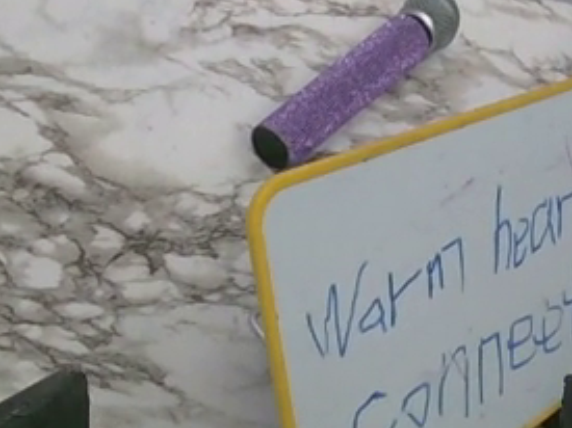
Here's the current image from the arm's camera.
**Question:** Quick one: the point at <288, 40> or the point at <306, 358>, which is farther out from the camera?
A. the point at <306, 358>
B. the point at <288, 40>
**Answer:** B. the point at <288, 40>

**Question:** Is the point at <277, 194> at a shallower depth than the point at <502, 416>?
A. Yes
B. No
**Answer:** A. Yes

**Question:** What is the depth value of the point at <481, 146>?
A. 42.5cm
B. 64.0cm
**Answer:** A. 42.5cm

